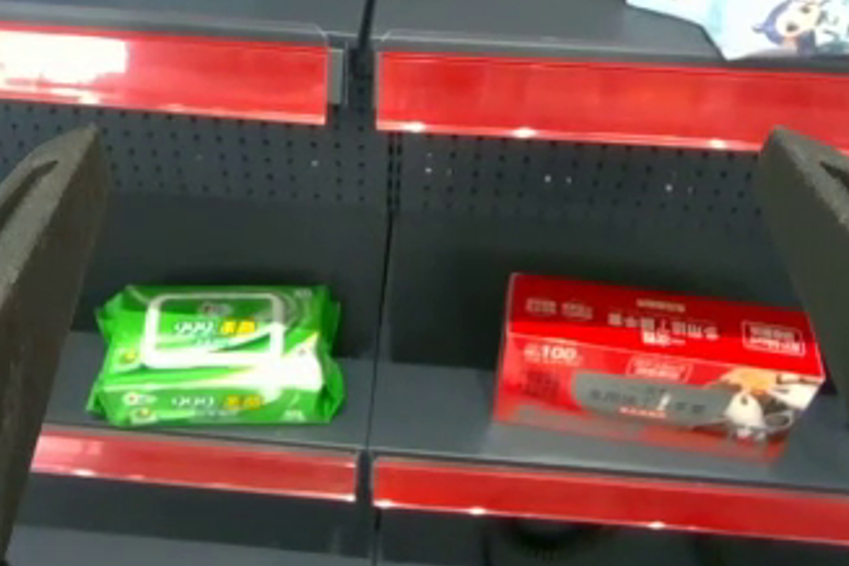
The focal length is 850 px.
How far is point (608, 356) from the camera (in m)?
0.636
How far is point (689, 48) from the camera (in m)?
0.420
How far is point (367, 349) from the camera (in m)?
0.752
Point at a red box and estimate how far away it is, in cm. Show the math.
Position in the image: (671, 369)
Opposite edges: (504, 348), (815, 389)
Apparent size = √((815 − 504)² + (389 − 348)²) = 314 px
Real size ≈ 23.1 cm
Distance from the camera = focal length × real size ÷ apparent size = 850 × 23.1 ÷ 314 = 62.5 cm
